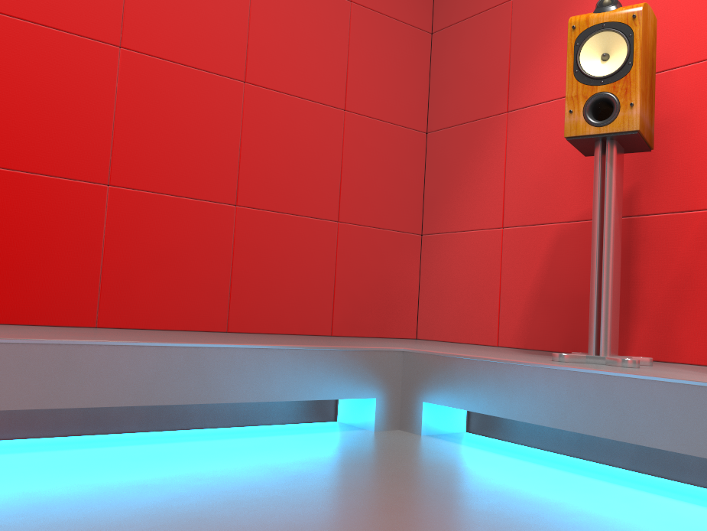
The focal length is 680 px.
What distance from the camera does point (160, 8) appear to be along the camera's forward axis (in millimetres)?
2505

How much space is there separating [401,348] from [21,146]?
4.60 feet

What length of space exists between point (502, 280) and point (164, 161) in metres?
1.44

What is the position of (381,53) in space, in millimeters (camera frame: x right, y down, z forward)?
(131, -985, 3150)

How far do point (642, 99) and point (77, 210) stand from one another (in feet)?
5.95

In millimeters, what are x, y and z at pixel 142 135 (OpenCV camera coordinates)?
(-766, -473, 2451)

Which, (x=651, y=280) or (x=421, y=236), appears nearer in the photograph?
(x=651, y=280)

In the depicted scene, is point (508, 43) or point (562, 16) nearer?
point (562, 16)

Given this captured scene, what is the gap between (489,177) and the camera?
2.96m

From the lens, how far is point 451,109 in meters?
3.19

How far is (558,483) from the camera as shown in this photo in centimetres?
151

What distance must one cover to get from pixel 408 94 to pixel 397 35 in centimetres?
28

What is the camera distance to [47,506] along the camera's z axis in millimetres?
1116

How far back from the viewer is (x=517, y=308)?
2774 millimetres

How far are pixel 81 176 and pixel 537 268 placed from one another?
174 cm

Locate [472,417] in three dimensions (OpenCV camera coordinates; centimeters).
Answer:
(37, 48, 214)

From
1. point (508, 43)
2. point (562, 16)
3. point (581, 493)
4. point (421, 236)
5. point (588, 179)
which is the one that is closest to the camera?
point (581, 493)

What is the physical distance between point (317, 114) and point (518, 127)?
0.85m

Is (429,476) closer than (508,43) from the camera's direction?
Yes

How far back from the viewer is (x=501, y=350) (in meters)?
2.45

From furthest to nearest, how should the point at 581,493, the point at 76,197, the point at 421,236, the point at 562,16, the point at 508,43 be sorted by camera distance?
1. the point at 421,236
2. the point at 508,43
3. the point at 562,16
4. the point at 76,197
5. the point at 581,493

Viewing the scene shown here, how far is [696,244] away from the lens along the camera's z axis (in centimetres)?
222

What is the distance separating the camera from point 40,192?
7.34 feet
